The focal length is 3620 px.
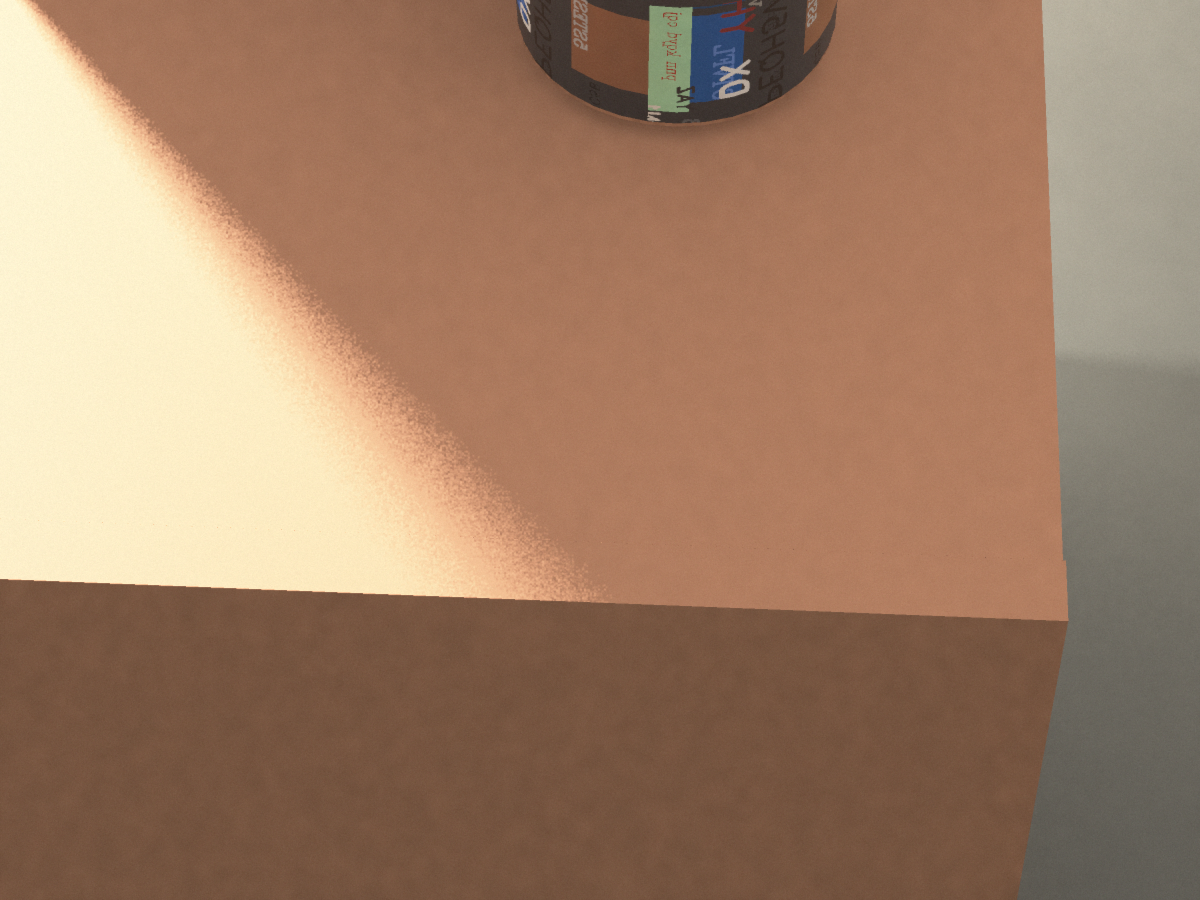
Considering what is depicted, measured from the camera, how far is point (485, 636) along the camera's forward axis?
2.204 feet

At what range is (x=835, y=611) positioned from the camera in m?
0.660

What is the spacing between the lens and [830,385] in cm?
69.3

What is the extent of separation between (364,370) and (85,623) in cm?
7.2

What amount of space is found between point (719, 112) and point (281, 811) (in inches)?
6.51

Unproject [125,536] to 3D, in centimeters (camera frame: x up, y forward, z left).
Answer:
(-1.6, 67.0, 8.8)

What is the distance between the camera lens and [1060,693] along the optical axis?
3.999 ft

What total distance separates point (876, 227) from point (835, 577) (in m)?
0.086

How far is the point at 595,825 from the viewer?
2.373 feet

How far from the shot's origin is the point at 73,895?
75.5 centimetres

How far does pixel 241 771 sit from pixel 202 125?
0.430 feet

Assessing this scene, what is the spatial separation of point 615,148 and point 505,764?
0.414ft

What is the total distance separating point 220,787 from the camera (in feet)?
2.357

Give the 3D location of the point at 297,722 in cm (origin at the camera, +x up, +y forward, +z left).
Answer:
(-5.3, 69.8, 5.8)

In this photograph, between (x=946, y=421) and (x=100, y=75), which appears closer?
(x=946, y=421)

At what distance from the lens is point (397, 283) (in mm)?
708

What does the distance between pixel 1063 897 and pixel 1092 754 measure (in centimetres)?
5.6

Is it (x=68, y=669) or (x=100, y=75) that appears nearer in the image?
(x=68, y=669)

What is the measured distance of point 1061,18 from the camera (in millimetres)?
1409

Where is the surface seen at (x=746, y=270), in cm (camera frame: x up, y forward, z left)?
(3.5, 71.0, -2.9)
